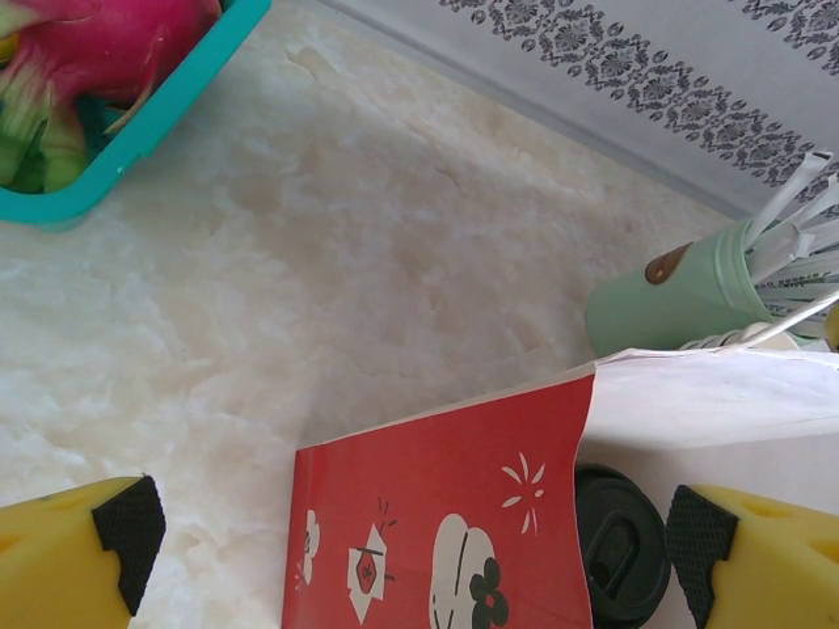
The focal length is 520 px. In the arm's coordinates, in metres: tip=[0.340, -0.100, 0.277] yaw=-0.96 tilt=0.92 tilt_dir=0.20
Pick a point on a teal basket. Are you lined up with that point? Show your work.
Teal basket: pixel (59, 210)
Where the gripper would land if it went straight down: (212, 509)
Error right in the picture ≈ -0.095 m
Error up in the picture ≈ 0.125 m
Picture right, in the arm's axes = (cos(yaw), sin(yaw)) = (cos(-0.96), sin(-0.96)) = (0.574, -0.819)
Picture up, in the arm's axes = (-sin(yaw), cos(yaw)) = (0.819, 0.574)
Move = error right × picture right + error up × picture up = -0.095 × (0.574, -0.819) + 0.125 × (0.819, 0.574) = (0.048, 0.150) m
New position = tip + move = (0.340, -0.100) + (0.048, 0.150) = (0.388, 0.050) m
Distance to move = √(0.048² + 0.150²) = 0.157 m
Lined up (within 0.02 m)? 0.157 ≥ 0.02, so no
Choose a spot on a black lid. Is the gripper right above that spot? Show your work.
Black lid: pixel (619, 523)
Where the gripper would land if it went straight down: (212, 509)
Error right in the picture ≈ 0.199 m
Error up in the picture ≈ -0.006 m
Picture right, in the arm's axes = (cos(yaw), sin(yaw)) = (cos(-0.96), sin(-0.96)) = (0.574, -0.819)
Picture up, in the arm's axes = (-sin(yaw), cos(yaw)) = (0.819, 0.574)
Move = error right × picture right + error up × picture up = 0.199 × (0.574, -0.819) + (-0.006) × (0.819, 0.574) = (0.109, -0.166) m
New position = tip + move = (0.340, -0.100) + (0.109, -0.166) = (0.449, -0.266) m
Distance to move = √(0.109² + (-0.166)²) = 0.199 m
Lined up (within 0.02 m)? 0.199 ≥ 0.02, so no
